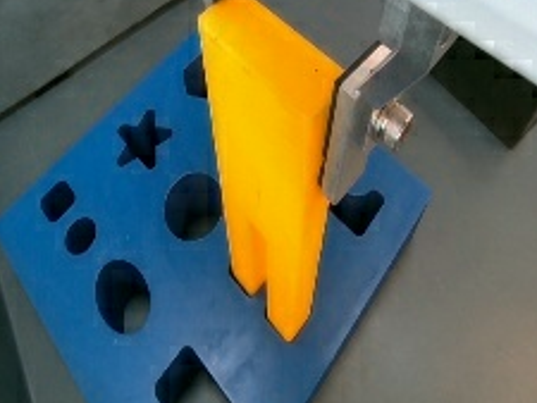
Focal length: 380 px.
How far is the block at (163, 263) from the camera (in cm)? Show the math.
Actual span ≈ 24.1 cm
Edge pixels: (34, 185), (331, 366)
Span in the image = √((331 − 34)² + (366 − 185)²) = 348 px
Distance from the camera = focal length × actual span ÷ span in the image = 380 × 24.1 ÷ 348 = 26.3 cm
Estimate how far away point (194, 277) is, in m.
0.249
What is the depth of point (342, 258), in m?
0.247
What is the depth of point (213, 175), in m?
0.280
